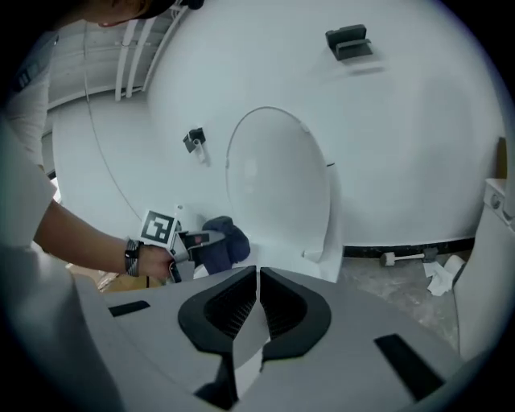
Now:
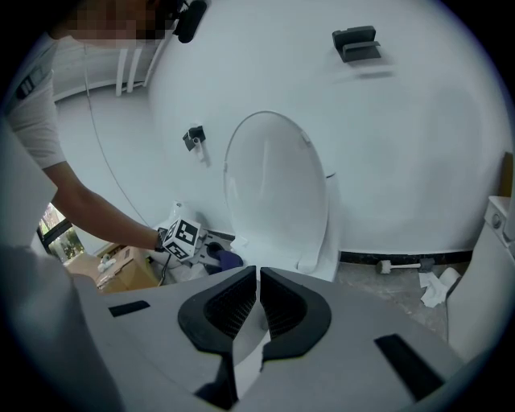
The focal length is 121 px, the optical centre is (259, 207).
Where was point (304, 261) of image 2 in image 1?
[310, 250]
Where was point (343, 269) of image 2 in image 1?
[347, 264]
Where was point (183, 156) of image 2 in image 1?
[184, 158]
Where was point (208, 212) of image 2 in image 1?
[209, 213]
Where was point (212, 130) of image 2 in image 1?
[211, 131]
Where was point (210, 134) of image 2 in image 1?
[210, 135]
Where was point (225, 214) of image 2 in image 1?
[227, 214]
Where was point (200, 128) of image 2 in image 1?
[200, 130]
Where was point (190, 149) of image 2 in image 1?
[190, 151]
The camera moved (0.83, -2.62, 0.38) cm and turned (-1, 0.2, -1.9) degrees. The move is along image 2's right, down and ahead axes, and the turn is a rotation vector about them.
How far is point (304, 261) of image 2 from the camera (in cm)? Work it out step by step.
Match in image 1: (310, 250)
Lens distortion: too large to triangulate
Estimated depth ~ 27.4 cm
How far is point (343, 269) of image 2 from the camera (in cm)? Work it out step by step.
Match in image 1: (347, 264)
Lens distortion: too large to triangulate
Estimated depth ~ 57.6 cm
